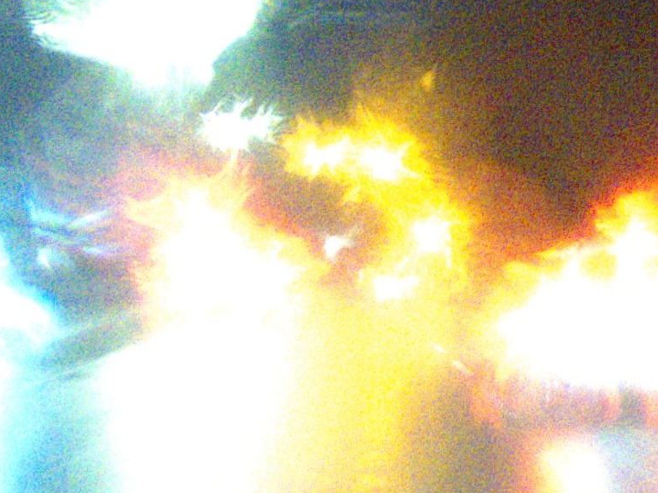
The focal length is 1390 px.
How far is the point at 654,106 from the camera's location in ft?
140

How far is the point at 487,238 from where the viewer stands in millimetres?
14320

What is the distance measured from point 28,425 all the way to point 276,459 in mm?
11188

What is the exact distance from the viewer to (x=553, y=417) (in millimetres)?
14532

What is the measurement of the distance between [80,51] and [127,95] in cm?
95

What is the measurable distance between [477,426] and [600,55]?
29.4 meters

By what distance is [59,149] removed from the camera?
71.7 ft

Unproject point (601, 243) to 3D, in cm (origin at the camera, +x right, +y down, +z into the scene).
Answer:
(284, -3, 1432)

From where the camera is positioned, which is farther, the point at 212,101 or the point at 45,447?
the point at 212,101

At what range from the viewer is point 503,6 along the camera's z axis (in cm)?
6405

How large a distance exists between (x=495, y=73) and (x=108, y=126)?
4216 cm

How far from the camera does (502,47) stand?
2517 inches

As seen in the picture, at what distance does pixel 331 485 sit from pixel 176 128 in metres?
45.2

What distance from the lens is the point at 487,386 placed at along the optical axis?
47.4ft

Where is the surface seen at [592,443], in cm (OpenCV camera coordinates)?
(272, 194, 1414)

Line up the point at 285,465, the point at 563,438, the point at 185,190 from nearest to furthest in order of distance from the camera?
the point at 285,465, the point at 563,438, the point at 185,190

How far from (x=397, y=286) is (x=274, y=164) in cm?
807

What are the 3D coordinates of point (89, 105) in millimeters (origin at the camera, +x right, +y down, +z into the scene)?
(-3702, -2082, 22027)

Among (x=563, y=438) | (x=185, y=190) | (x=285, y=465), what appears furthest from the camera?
(x=185, y=190)

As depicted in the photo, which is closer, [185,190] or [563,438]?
[563,438]

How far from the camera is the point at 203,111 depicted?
179 feet

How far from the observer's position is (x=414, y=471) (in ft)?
35.8

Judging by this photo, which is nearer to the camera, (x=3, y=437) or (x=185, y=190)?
(x=3, y=437)
